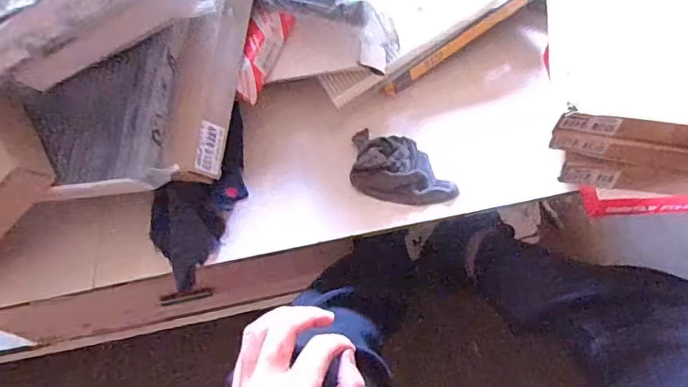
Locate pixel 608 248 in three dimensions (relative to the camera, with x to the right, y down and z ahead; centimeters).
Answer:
(57.0, 11.9, 102.2)

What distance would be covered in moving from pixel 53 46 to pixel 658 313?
0.611 meters

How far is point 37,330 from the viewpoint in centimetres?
90.7

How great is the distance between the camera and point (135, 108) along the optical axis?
20.74 inches

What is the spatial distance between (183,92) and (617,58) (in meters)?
0.522

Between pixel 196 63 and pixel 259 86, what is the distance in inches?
3.06

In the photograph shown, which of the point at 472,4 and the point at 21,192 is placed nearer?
the point at 21,192

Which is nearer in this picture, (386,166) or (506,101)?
(386,166)

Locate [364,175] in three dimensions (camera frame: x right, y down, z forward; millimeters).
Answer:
(25, -22, 576)

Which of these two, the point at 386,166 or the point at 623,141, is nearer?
the point at 623,141

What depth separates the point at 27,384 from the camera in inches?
44.22

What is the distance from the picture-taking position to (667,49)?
55.6 centimetres

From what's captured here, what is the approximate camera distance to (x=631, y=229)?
0.996m

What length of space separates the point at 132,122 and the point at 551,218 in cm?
80.0

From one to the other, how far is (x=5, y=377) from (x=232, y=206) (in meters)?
0.851

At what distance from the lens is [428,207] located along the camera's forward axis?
569mm

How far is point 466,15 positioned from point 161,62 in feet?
1.206

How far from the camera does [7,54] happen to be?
1.524 feet

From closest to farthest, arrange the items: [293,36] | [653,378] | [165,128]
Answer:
[653,378], [165,128], [293,36]

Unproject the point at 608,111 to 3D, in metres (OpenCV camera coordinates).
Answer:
(0.328, -0.101, 0.580)

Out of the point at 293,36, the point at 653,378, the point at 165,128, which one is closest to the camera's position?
the point at 653,378

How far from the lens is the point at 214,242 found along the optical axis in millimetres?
570

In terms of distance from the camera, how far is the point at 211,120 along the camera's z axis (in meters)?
0.538
